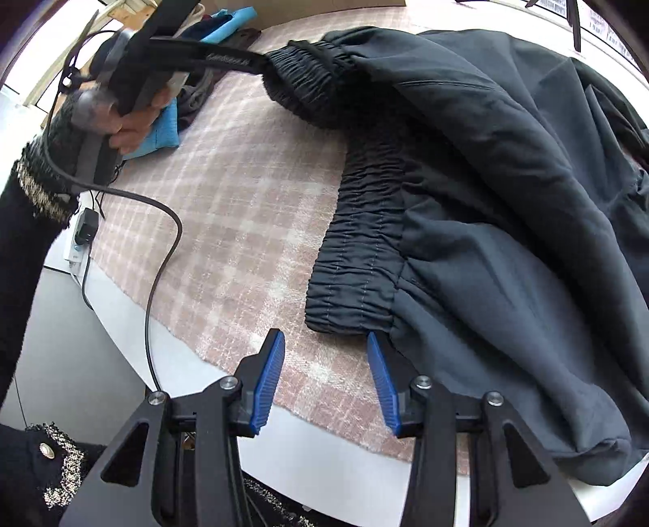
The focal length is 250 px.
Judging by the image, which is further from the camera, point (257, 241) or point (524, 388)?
point (257, 241)

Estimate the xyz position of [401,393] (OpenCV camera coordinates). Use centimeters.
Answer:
(2.4, 3.8, 7.0)

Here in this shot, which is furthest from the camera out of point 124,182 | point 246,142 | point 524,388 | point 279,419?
point 124,182

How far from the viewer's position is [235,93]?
269 mm

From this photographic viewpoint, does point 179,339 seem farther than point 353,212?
Yes

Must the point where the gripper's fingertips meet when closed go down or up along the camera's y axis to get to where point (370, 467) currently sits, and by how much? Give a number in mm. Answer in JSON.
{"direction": "down", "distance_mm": 84}

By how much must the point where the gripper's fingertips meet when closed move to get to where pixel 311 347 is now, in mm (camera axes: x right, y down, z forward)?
(-9, 11, 22)

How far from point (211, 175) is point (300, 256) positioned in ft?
0.490

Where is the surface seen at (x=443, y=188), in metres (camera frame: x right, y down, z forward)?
(0.067, -0.046, 0.123)

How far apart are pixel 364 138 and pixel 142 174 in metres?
0.382

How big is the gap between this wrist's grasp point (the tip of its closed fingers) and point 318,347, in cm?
2.3

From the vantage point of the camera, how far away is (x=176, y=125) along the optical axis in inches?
10.53

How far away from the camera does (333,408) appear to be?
0.444ft

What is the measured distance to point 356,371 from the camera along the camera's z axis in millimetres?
137

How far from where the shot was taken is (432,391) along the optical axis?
6.6 centimetres

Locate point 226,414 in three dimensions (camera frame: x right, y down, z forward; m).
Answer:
(-0.029, 0.042, 0.061)

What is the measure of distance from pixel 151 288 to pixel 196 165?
0.151 meters

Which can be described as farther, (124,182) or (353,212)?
(124,182)

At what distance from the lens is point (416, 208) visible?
0.418 ft

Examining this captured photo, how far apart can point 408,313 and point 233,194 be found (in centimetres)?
17.8

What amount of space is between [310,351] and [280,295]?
0.043m

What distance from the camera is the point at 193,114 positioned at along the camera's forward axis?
0.935ft

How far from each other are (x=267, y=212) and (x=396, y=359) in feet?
0.482

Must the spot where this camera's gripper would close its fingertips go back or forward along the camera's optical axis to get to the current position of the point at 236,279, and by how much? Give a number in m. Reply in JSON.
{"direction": "forward", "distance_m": 0.054}

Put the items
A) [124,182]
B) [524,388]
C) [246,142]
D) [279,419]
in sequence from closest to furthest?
[524,388]
[279,419]
[246,142]
[124,182]

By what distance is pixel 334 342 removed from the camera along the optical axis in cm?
14.7

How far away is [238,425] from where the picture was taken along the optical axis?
60 millimetres
